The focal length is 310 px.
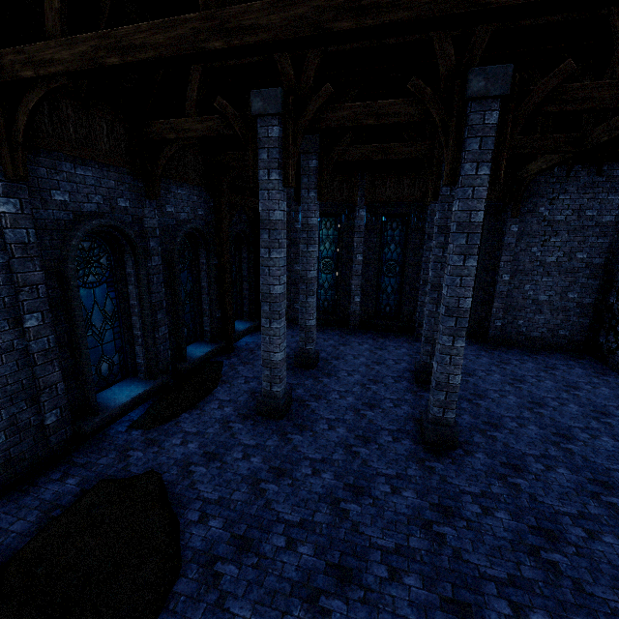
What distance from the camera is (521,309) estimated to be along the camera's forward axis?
1284 centimetres

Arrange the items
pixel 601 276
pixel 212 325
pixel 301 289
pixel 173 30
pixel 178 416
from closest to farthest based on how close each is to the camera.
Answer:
1. pixel 173 30
2. pixel 178 416
3. pixel 301 289
4. pixel 212 325
5. pixel 601 276

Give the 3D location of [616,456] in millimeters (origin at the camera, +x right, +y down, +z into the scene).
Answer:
(6600, 3170, 6652)

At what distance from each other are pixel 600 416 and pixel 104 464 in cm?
1189

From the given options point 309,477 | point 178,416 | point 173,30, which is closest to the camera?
point 173,30

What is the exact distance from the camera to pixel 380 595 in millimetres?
4016

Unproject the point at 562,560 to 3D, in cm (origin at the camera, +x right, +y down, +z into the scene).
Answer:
(367, 364, 449)

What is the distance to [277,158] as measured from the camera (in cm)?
640

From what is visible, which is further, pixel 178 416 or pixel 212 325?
pixel 212 325

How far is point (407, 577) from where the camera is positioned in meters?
4.22

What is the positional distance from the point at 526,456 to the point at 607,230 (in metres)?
10.1

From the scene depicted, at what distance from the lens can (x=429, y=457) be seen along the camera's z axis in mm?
6512

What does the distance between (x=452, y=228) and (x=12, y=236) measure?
7.76m

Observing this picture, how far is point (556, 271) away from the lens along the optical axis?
12.2 metres

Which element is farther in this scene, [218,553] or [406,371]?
[406,371]

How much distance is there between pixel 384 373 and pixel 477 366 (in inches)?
143

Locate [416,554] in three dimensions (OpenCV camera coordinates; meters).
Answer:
(1.57, 3.59, 4.54)

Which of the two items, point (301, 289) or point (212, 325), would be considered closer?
point (301, 289)

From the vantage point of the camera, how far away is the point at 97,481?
5742mm

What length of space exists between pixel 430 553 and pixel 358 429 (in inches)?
118

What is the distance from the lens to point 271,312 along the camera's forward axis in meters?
7.21

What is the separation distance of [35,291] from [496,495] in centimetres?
906

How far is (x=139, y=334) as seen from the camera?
793cm
